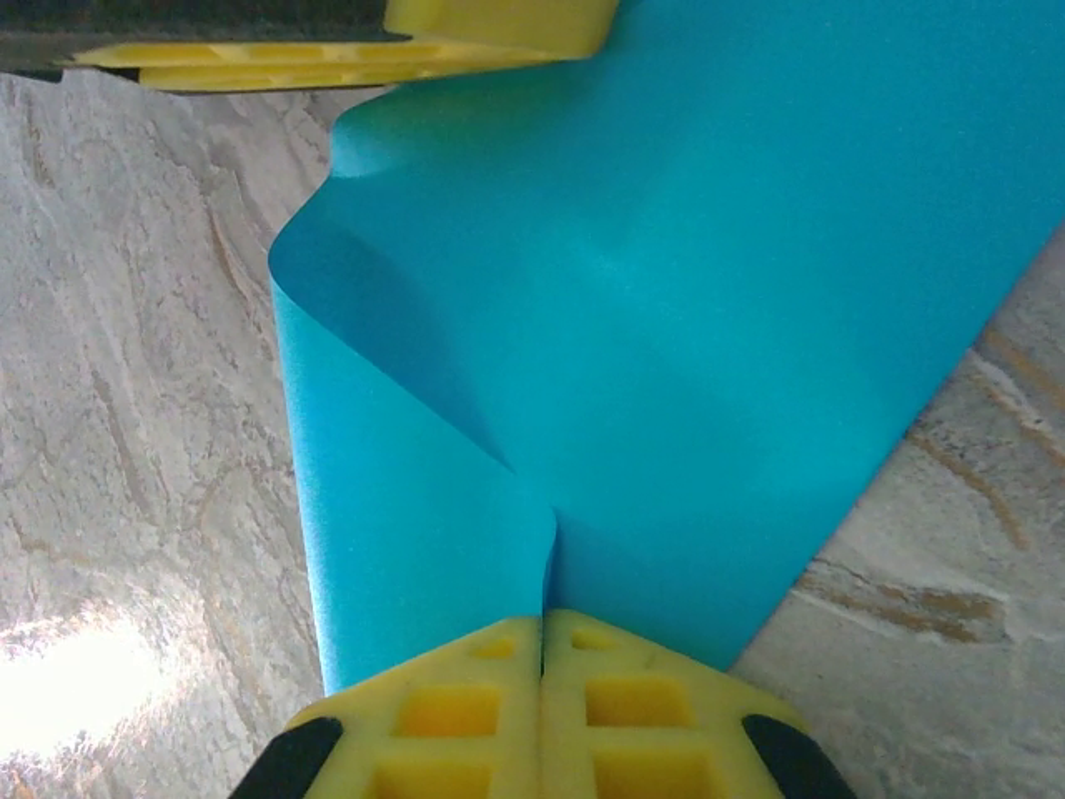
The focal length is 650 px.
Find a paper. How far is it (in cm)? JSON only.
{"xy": [699, 300], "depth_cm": 8.4}
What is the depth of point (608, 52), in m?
0.09
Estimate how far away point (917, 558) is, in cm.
7.3
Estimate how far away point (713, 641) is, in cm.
8.4
